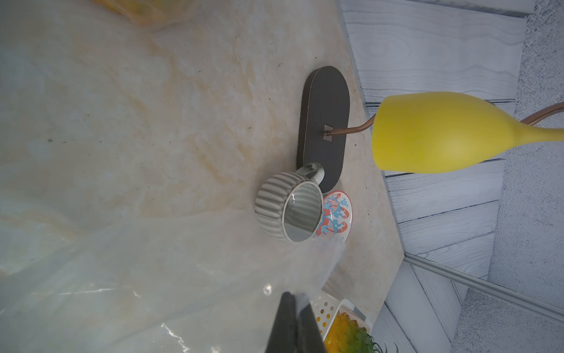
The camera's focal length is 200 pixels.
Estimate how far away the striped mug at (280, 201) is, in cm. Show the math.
Actual size ≈ 10.3 cm
Edge pixels: (255, 200), (323, 203)
Size in pixels = √((323 − 255)² + (203 − 200)²) = 68 px
Distance = focal length × actual size ÷ size in pixels = 200 × 10.3 ÷ 68 = 30.3 cm
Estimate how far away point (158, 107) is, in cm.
21.5
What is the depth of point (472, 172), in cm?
46.4
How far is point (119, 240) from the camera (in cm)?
21.2
